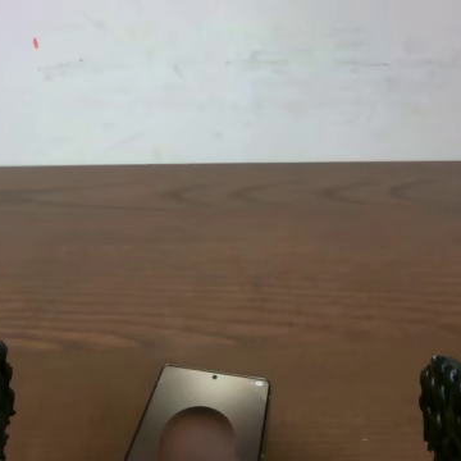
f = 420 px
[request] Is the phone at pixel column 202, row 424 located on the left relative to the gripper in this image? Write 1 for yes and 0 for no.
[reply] 1
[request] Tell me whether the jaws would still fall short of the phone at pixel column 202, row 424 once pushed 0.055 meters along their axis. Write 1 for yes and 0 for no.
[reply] 1
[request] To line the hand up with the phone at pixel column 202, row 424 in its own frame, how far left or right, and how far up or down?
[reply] 0.016 meters to the left, 0.143 meters down
